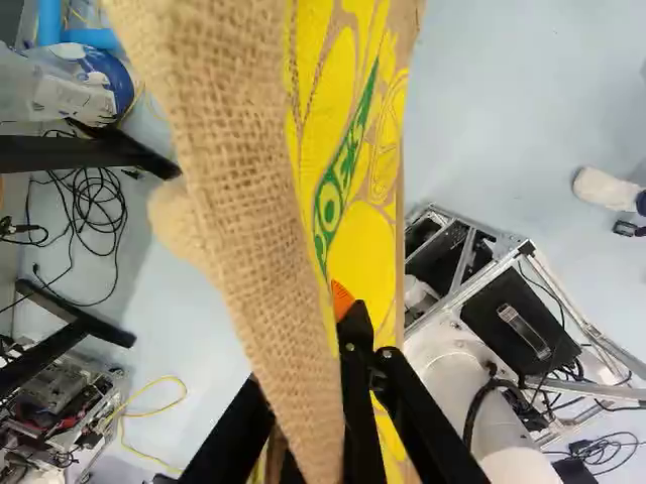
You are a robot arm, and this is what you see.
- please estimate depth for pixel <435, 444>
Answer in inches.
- About 3.3 inches.
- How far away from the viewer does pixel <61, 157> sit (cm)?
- About 56.7 centimetres.
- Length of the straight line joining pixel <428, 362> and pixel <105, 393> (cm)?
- About 147.3 centimetres.
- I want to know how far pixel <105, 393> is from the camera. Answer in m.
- About 1.103 metres.
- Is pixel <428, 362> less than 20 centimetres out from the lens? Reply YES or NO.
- NO.
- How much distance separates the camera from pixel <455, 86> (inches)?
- About 32.1 inches.
